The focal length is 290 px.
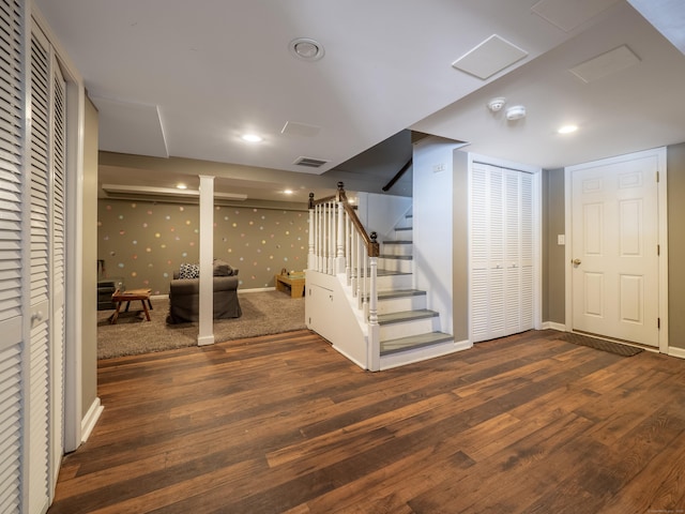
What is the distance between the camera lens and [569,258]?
3.75m

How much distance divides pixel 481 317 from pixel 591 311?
1.46 metres

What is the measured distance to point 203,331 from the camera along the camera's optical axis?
3.37 m

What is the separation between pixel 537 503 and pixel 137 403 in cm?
244

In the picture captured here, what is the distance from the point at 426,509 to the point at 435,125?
2.52 m

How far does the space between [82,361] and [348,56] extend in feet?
7.48

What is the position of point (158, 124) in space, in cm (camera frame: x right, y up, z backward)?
(-143, 103, -229)

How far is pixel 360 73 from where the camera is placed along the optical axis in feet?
5.32

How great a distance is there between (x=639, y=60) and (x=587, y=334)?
10.4 feet

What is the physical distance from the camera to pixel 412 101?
1896 mm

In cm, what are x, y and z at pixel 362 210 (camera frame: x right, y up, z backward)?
(29, 69, -435)

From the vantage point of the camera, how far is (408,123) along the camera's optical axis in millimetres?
2248

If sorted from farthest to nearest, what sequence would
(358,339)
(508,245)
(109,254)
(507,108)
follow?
(109,254), (508,245), (358,339), (507,108)

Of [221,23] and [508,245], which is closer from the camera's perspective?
[221,23]

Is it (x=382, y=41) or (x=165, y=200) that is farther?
(x=165, y=200)

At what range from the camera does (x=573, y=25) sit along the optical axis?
126cm

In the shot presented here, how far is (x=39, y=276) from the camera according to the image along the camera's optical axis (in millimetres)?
1216

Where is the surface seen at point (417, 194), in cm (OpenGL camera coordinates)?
(88, 73, -345)

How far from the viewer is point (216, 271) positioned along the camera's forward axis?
4652mm

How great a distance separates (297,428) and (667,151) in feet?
14.0

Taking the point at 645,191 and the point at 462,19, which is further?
the point at 645,191

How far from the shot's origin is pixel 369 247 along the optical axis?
8.56ft

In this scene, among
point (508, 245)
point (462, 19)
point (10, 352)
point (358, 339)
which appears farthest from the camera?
point (508, 245)
